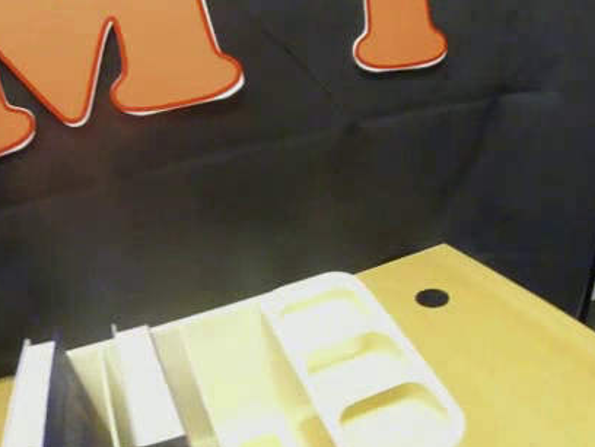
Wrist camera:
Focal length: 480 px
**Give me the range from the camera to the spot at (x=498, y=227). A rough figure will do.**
32 inches

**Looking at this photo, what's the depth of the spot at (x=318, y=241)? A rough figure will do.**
27 inches

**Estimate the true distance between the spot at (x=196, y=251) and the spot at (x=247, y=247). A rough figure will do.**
3 inches

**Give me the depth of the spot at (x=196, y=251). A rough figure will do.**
24 inches

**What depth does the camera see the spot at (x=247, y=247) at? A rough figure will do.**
26 inches

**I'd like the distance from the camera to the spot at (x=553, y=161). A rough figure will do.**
31 inches

